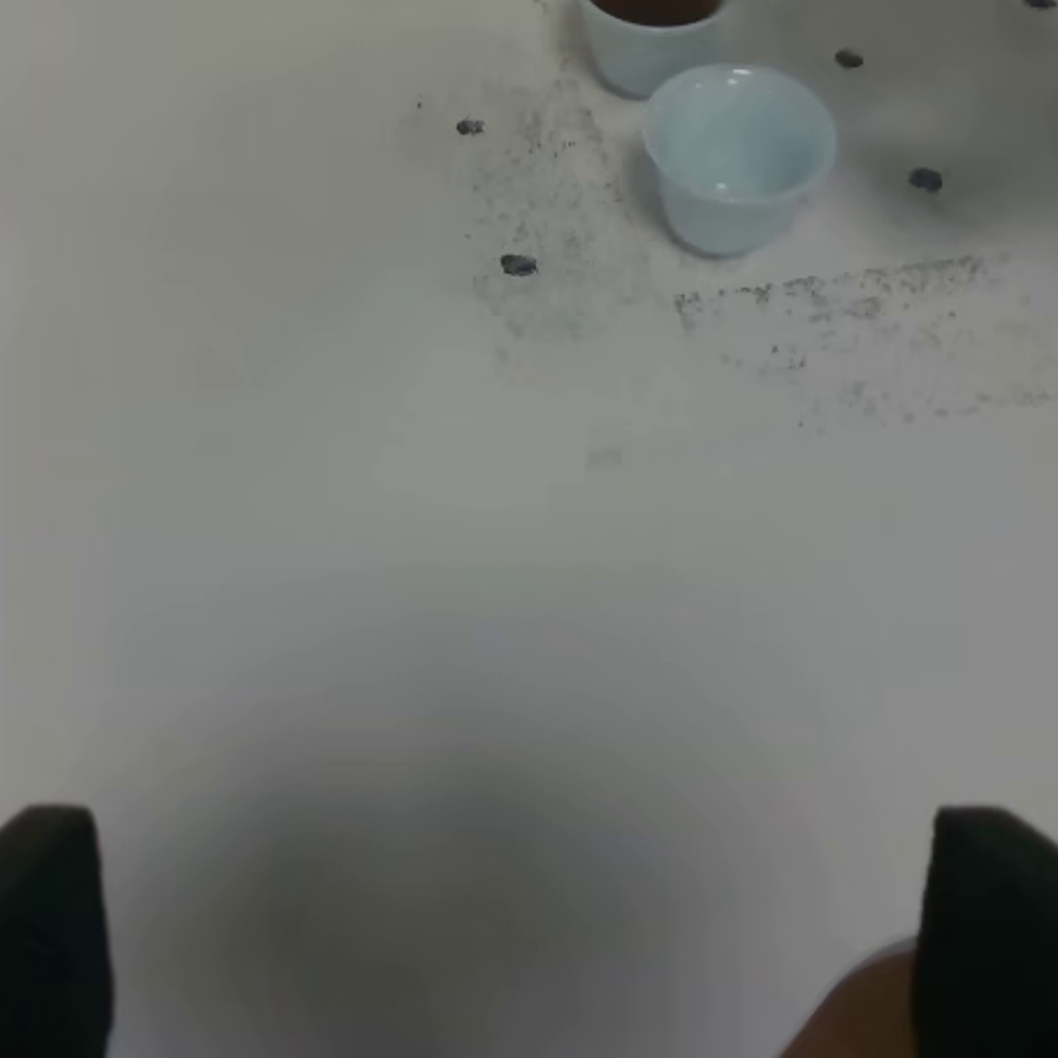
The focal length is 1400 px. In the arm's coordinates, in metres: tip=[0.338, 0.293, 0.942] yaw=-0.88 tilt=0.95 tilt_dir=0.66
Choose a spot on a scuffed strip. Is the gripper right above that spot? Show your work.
Scuffed strip: pixel (938, 342)
Where the gripper would land: below the image
Error right in the image ≈ 0.136 m
Error up in the image ≈ 0.213 m
Image right, in the arm's axes = (cos(yaw), sin(yaw)) = (cos(-0.88), sin(-0.88)) = (0.637, -0.771)
Image up, in the arm's axes = (-sin(yaw), cos(yaw)) = (0.771, 0.637)
Move = error right * image right + error up * image up = 0.136 * (0.637, -0.771) + 0.213 * (0.771, 0.637) = (0.251, 0.031) m
Target = tip + move = (0.338, 0.293) + (0.251, 0.031) = (0.589, 0.324) m
Distance to move = sqrt(0.251^2 + 0.031^2) = 0.253 m
Lined up (within 0.02 m)? 0.253 >= 0.02, so no
